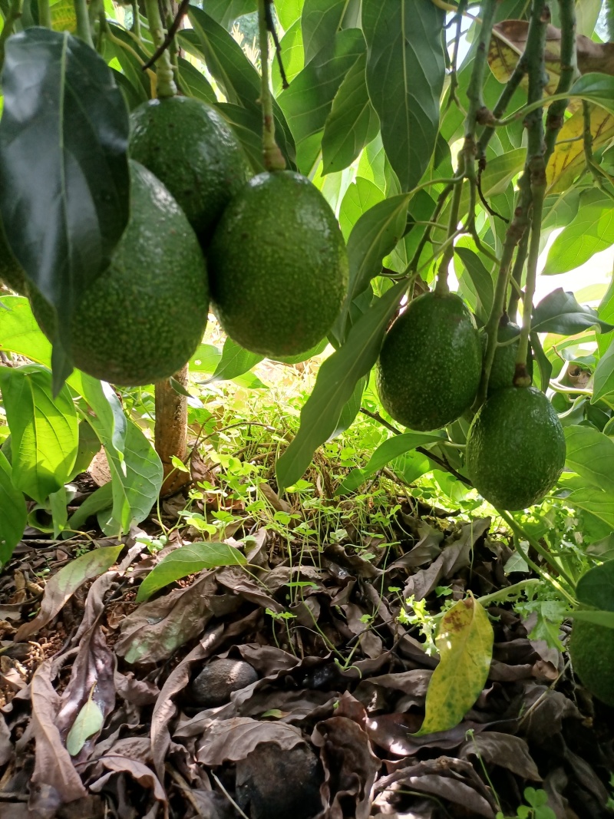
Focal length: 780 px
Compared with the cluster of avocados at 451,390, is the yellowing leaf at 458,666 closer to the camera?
No.
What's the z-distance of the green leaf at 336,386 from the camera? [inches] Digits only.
21.3
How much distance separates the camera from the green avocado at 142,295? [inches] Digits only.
14.8
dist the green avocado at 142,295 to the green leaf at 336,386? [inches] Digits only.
7.8
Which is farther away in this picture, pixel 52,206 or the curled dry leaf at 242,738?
curled dry leaf at 242,738
